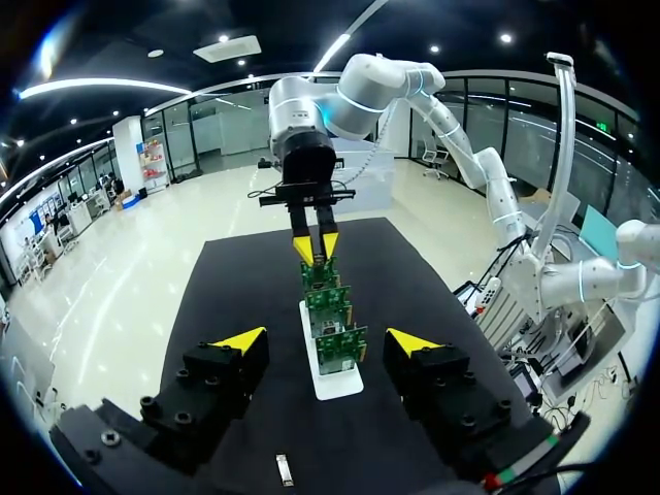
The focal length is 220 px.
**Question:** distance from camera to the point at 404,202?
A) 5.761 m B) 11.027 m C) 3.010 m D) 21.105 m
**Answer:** C)

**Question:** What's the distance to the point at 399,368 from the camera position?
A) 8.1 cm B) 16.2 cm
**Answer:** A)

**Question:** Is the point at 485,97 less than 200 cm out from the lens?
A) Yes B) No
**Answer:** B)

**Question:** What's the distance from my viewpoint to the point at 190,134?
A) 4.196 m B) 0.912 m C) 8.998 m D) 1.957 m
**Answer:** A)

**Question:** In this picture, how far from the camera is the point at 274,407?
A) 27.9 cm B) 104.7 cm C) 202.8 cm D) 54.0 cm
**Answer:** A)

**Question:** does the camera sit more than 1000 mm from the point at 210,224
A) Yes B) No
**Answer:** A)

